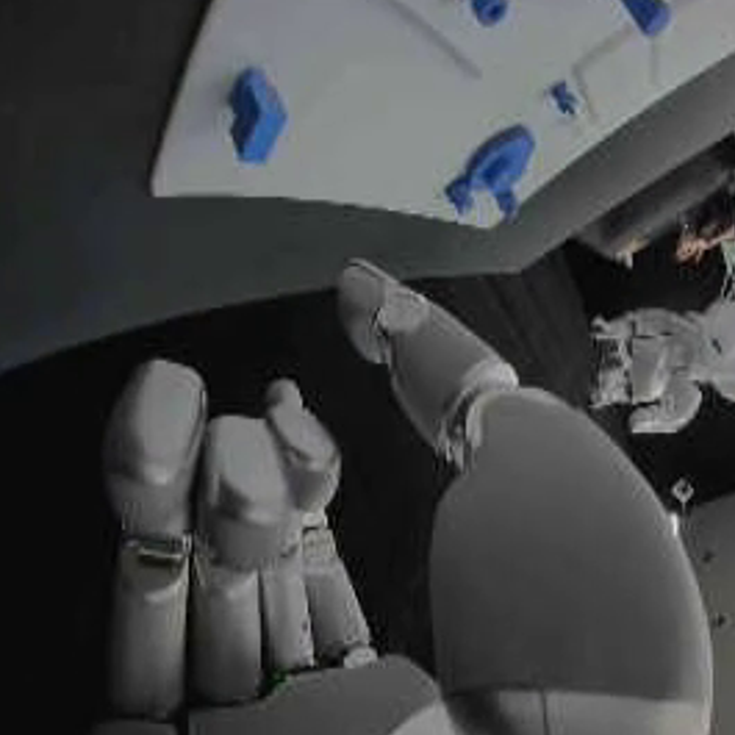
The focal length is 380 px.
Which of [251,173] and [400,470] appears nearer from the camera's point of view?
[251,173]

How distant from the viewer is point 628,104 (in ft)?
0.898

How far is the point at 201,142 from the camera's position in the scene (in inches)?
5.85

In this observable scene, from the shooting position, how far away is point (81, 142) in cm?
11.5

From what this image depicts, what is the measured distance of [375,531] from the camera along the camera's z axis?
696 mm

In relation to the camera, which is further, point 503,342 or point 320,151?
point 503,342

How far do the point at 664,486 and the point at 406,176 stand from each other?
363.3cm

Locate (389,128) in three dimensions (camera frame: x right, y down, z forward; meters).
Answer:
(0.012, -0.113, 0.208)

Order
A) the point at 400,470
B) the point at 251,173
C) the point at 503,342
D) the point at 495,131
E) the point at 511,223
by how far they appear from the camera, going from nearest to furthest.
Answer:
the point at 251,173 < the point at 495,131 < the point at 511,223 < the point at 400,470 < the point at 503,342

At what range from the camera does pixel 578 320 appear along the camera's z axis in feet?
7.418

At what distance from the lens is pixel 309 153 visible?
0.640ft

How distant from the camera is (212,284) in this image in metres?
0.269

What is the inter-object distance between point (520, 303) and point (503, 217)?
4.100ft

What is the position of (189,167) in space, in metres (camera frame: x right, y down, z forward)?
(-0.081, -0.076, 0.157)

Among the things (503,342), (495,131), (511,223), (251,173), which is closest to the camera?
(251,173)

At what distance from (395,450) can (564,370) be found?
1338mm

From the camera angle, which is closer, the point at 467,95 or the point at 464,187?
the point at 467,95

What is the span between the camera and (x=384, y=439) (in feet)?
2.595

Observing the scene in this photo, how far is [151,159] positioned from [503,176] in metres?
0.245

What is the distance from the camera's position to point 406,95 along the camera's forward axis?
0.616 ft

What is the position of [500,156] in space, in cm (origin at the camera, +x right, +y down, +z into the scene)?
(10.0, -13.3, 26.6)

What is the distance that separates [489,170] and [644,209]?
1394 mm

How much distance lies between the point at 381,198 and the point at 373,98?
0.096 metres
